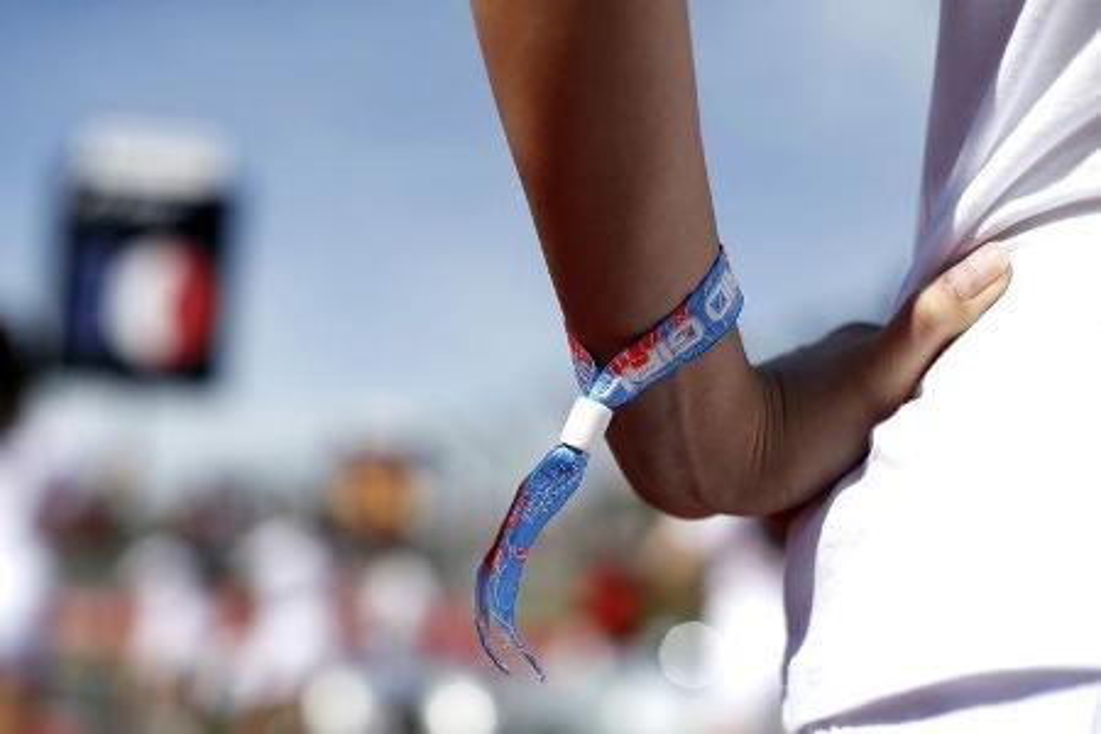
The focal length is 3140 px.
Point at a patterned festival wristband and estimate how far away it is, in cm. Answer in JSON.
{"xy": [583, 434], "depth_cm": 121.0}
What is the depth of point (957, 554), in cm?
115.9
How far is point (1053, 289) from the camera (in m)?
1.18
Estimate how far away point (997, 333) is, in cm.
119.9
